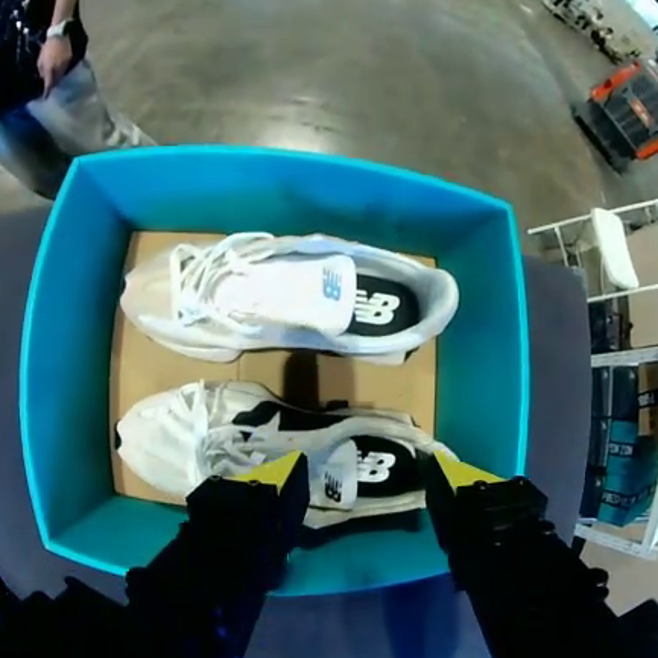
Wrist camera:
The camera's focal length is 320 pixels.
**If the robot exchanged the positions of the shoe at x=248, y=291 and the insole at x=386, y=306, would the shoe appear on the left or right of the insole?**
right

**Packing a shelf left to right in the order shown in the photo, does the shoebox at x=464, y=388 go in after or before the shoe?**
after

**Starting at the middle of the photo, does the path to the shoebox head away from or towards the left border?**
away from

